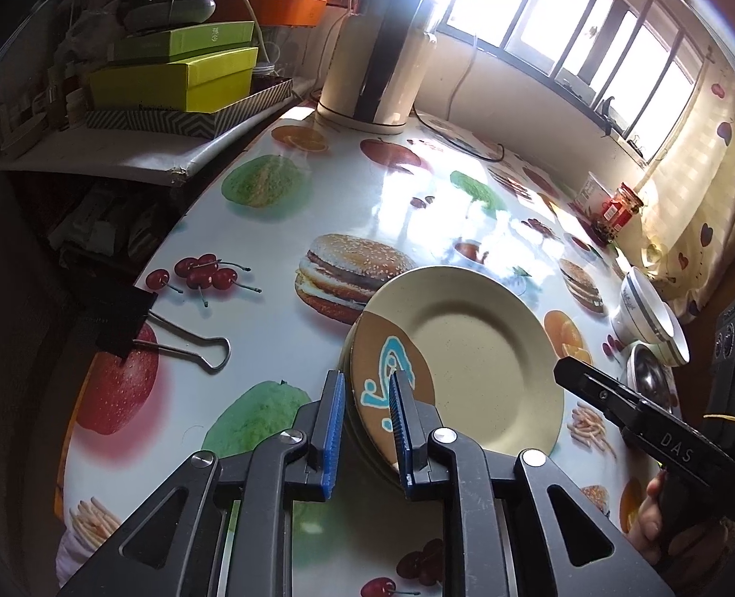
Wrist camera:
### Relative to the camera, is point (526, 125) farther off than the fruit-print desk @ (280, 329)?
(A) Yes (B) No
(A) Yes

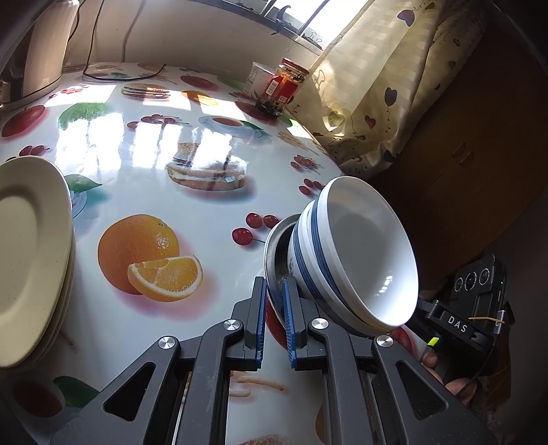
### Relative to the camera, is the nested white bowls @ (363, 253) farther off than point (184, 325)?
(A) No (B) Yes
(B) Yes

